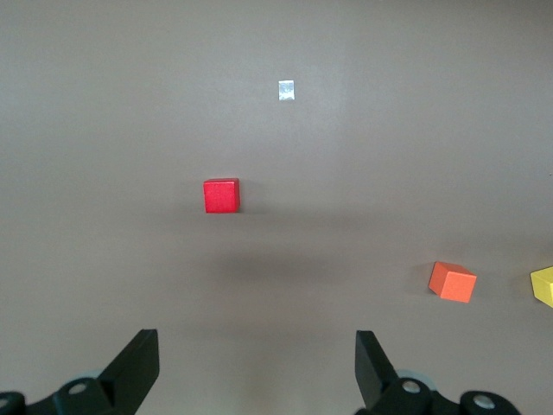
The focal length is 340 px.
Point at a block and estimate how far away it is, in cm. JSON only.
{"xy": [452, 281], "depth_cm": 54.9}
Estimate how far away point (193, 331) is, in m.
0.622
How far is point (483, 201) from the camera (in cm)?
57.1
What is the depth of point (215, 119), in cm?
54.5
